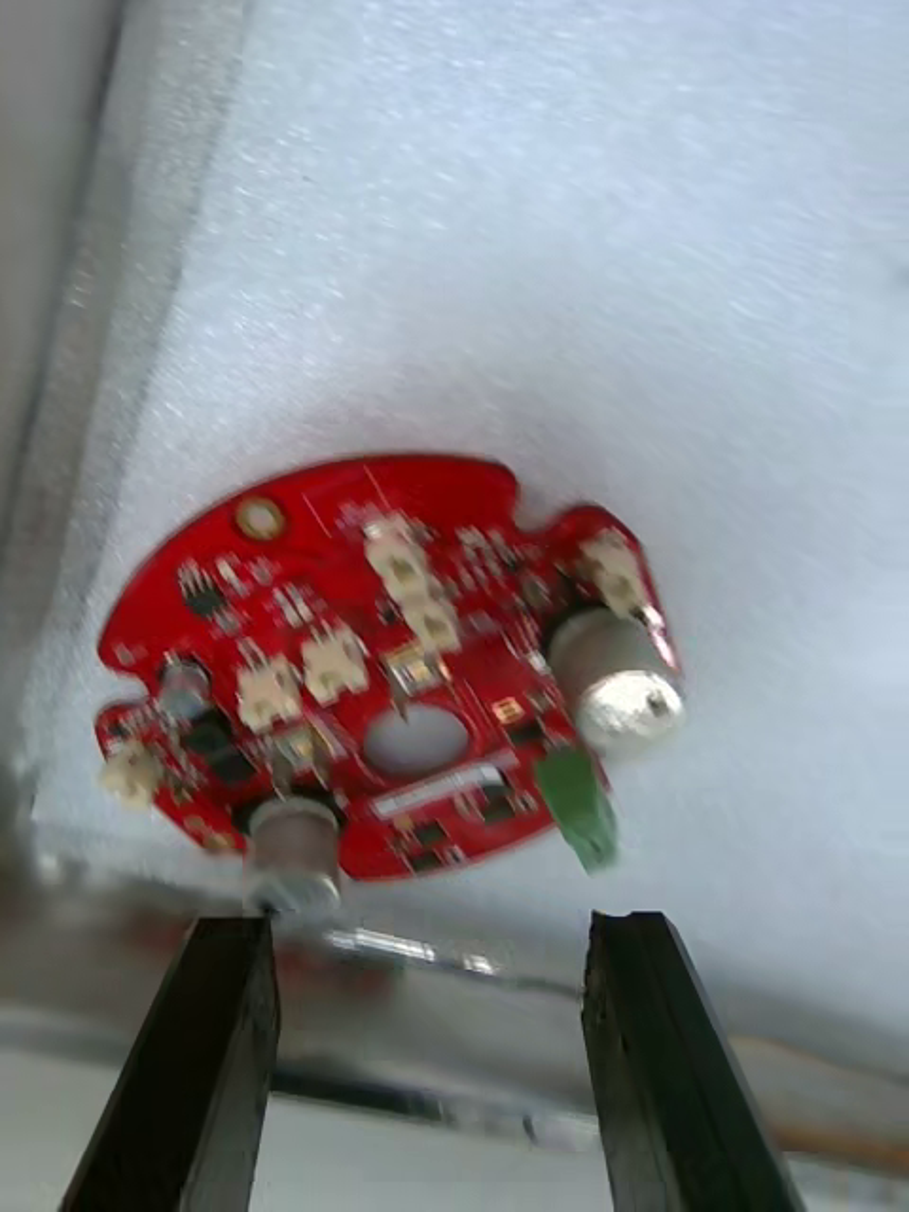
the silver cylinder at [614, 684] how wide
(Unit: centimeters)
1.5 centimetres
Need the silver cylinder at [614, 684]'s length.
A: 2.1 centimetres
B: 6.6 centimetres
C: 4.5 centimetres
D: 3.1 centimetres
A
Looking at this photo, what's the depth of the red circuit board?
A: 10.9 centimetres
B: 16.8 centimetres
A
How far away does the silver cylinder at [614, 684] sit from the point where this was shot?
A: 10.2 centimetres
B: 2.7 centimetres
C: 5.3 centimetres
A
